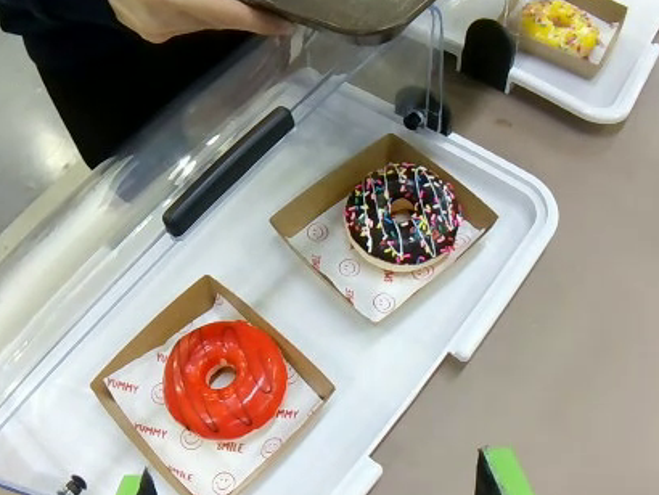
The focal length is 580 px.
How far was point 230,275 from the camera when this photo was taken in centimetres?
47.5

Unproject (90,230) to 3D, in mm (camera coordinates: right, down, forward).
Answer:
(-130, -11, 300)

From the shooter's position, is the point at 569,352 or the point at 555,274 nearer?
the point at 569,352

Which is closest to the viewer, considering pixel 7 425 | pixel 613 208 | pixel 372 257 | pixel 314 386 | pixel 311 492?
pixel 7 425

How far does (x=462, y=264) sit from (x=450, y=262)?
1.6 cm

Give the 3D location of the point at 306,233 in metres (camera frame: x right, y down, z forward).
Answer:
(-0.019, -0.012, 0.491)

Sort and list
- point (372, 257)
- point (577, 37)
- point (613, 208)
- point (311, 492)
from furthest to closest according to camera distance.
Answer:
point (577, 37)
point (613, 208)
point (372, 257)
point (311, 492)

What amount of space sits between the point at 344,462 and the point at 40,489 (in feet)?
0.70

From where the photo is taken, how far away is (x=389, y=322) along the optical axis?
17.57 inches

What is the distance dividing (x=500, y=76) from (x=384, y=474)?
39.8 cm

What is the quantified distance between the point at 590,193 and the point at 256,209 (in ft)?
1.02

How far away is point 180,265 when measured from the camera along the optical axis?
0.48 m

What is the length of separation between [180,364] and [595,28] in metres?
0.57

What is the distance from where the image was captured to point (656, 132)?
0.55 meters

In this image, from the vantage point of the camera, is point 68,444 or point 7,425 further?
point 68,444

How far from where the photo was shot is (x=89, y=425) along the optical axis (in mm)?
407

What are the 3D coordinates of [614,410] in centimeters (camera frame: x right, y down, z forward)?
(22.6, 12.3, 40.8)

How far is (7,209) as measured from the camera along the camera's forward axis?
5.561 ft

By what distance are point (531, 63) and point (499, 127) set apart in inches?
3.94

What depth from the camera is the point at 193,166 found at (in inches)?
12.29

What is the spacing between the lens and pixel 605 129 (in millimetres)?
551

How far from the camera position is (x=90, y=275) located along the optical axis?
28.6cm

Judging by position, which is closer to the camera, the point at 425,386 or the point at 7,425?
the point at 7,425
